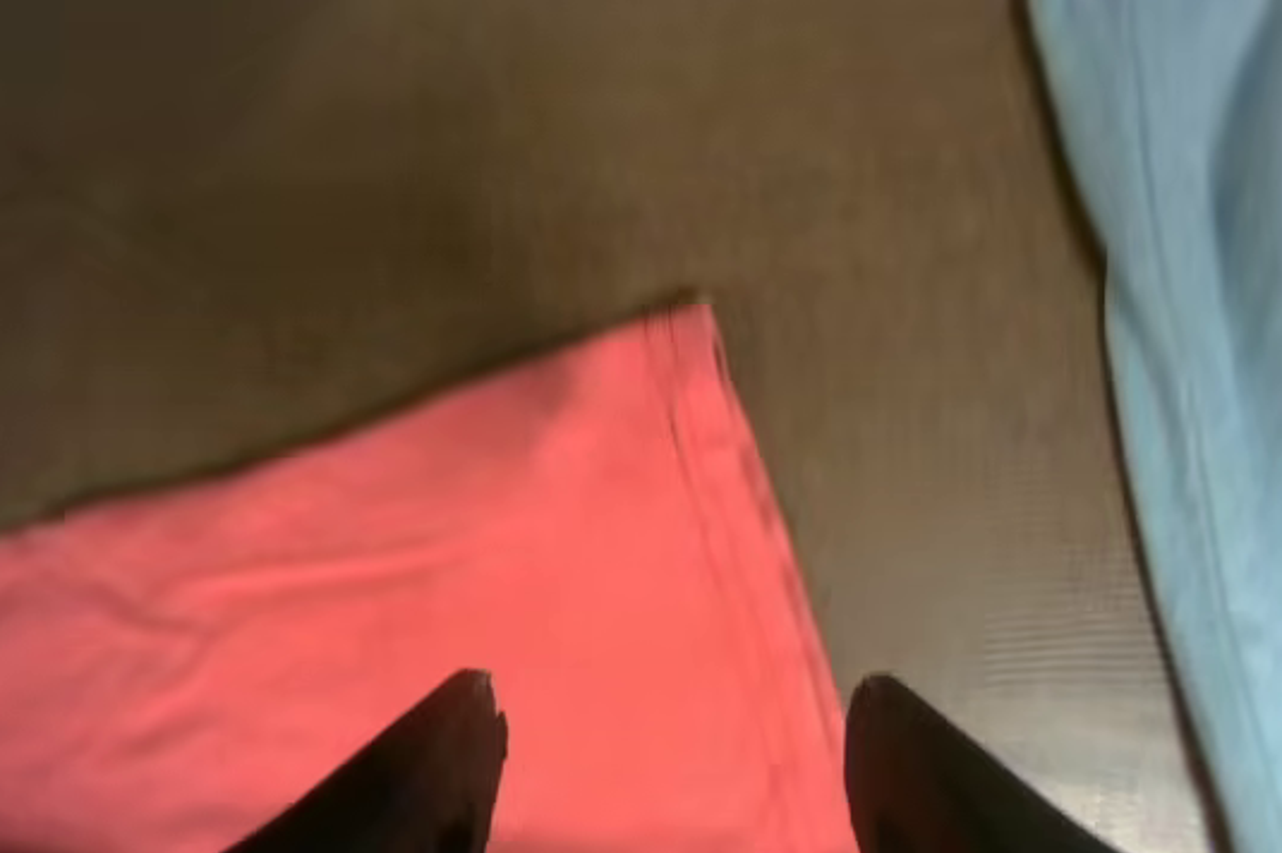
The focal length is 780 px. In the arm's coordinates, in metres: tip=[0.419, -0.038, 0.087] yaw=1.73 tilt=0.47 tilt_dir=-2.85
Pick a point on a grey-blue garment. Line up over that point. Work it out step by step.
Grey-blue garment: at (1240, 101)
Going straight down, the gripper lands at: (697, 582)
Error right in the image ≈ 0.122 m
Error up in the image ≈ 0.112 m
Image right, in the arm's axes = (cos(yaw), sin(yaw)) = (cos(1.73), sin(1.73)) = (-0.159, 0.987)
Image up, in the arm's axes = (-sin(yaw), cos(yaw)) = (-0.987, -0.159)
Move = error right * image right + error up * image up = 0.122 * (-0.159, 0.987) + 0.112 * (-0.987, -0.159) = (-0.130, 0.103) m
New position = tip + move = (0.419, -0.038) + (-0.130, 0.103) = (0.289, 0.065) m
Distance to move = sqrt((-0.130)^2 + 0.103^2) = 0.166 m
Already lined up (within 0.02 m)? 0.166 >= 0.02, so no
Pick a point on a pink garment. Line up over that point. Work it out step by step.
Pink garment: at (176, 645)
Going straight down, the gripper lands at: (697, 582)
Error right in the image ≈ -0.136 m
Error up in the image ≈ -0.020 m
Image right, in the arm's axes = (cos(yaw), sin(yaw)) = (cos(1.73), sin(1.73)) = (-0.159, 0.987)
Image up, in the arm's axes = (-sin(yaw), cos(yaw)) = (-0.987, -0.159)
Move = error right * image right + error up * image up = -0.136 * (-0.159, 0.987) + (-0.020) * (-0.987, -0.159) = (0.041, -0.131) m
New position = tip + move = (0.419, -0.038) + (0.041, -0.131) = (0.460, -0.169) m
Distance to move = sqrt(0.041^2 + (-0.131)^2) = 0.137 m
Already lined up (within 0.02 m)? 0.137 >= 0.02, so no
